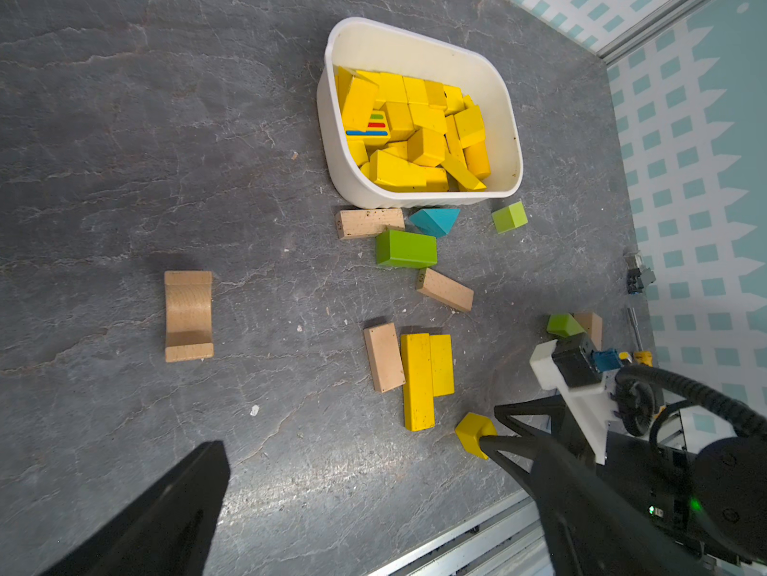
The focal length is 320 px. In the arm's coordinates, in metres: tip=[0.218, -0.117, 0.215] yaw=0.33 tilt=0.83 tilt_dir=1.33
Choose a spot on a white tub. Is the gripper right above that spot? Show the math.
White tub: at (368, 44)
Spot straight below the gripper: (254, 389)
Error right in the picture ≈ 0.077 m
Error up in the picture ≈ 0.308 m
Picture right, in the arm's axes = (cos(yaw), sin(yaw)) = (cos(0.33), sin(0.33)) = (0.946, 0.324)
Picture up, in the arm's axes = (-sin(yaw), cos(yaw)) = (-0.324, 0.946)
Move = error right × picture right + error up × picture up = 0.077 × (0.946, 0.324) + 0.308 × (-0.324, 0.946) = (-0.027, 0.316) m
Goal = tip + move = (0.218, -0.117) + (-0.027, 0.316) = (0.191, 0.199) m
Distance to move = √((-0.027)² + 0.316²) = 0.317 m
Lined up (within 0.02 m)? 0.317 ≥ 0.02, so no
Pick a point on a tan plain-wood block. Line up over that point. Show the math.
Tan plain-wood block: at (435, 284)
Spot straight below the gripper: (254, 389)
Error right in the picture ≈ 0.182 m
Error up in the picture ≈ 0.096 m
Picture right, in the arm's axes = (cos(yaw), sin(yaw)) = (cos(0.33), sin(0.33)) = (0.946, 0.324)
Picture up, in the arm's axes = (-sin(yaw), cos(yaw)) = (-0.324, 0.946)
Move = error right × picture right + error up × picture up = 0.182 × (0.946, 0.324) + 0.096 × (-0.324, 0.946) = (0.141, 0.150) m
Goal = tip + move = (0.218, -0.117) + (0.141, 0.150) = (0.359, 0.033) m
Distance to move = √(0.141² + 0.150²) = 0.206 m
Lined up before moving (within 0.02 m)? 0.206 ≥ 0.02, so no
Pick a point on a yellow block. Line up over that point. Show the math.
Yellow block: at (416, 342)
Spot straight below the gripper: (254, 389)
Error right in the picture ≈ 0.155 m
Error up in the picture ≈ 0.036 m
Picture right, in the arm's axes = (cos(yaw), sin(yaw)) = (cos(0.33), sin(0.33)) = (0.946, 0.324)
Picture up, in the arm's axes = (-sin(yaw), cos(yaw)) = (-0.324, 0.946)
Move = error right × picture right + error up × picture up = 0.155 × (0.946, 0.324) + 0.036 × (-0.324, 0.946) = (0.135, 0.084) m
Goal = tip + move = (0.218, -0.117) + (0.135, 0.084) = (0.353, -0.033) m
Distance to move = √(0.135² + 0.084²) = 0.159 m
Lined up before moving (within 0.02 m)? 0.159 ≥ 0.02, so no
